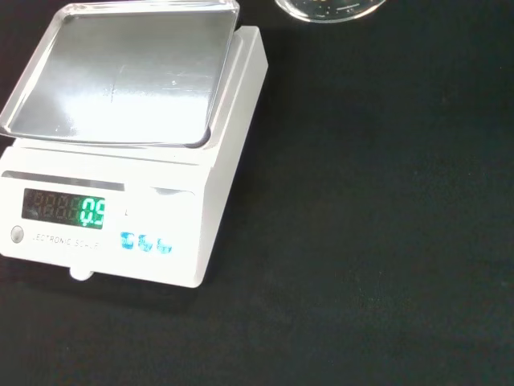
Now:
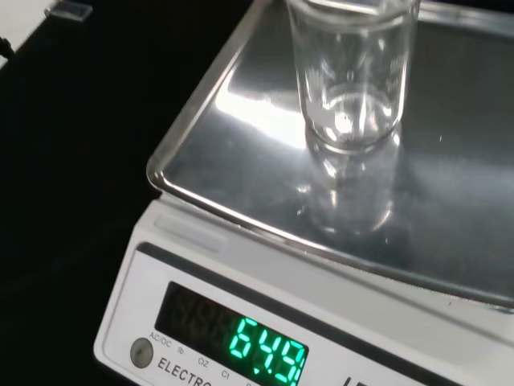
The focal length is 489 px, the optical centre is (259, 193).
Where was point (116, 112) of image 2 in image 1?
out of view
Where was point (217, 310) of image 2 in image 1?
[56, 197]
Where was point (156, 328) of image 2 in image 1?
[22, 217]
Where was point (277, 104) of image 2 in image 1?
[73, 74]
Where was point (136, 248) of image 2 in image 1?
[2, 176]
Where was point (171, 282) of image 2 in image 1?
[25, 189]
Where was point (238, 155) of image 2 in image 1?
[52, 107]
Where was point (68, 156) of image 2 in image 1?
out of view
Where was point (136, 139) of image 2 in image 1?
hidden
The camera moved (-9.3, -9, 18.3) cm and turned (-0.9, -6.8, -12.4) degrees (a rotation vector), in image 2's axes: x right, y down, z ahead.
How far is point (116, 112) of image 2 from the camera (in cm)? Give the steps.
Same point in image 1: out of view, so can't triangulate
Depth ≈ 37.8 cm
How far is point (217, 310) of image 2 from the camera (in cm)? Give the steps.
Same point in image 1: (56, 197)
Lens distortion: small
Corrected for the turn = (56, 197) rotated by (0.9, 6.8, 12.4) degrees = (125, 154)
Parallax in y = 154 − 310 = -156 px
Pixels from centre = 154 − 193 = -39 px
Depth = (focal length × move down − pixels from centre × move ahead) ÷ parallax = (489 × (-9) − (-39) × 18.3) ÷ (-156) = (-4401 − (-713.7)) ÷ (-156) = -3687.3 ÷ (-156) = 23.6 cm
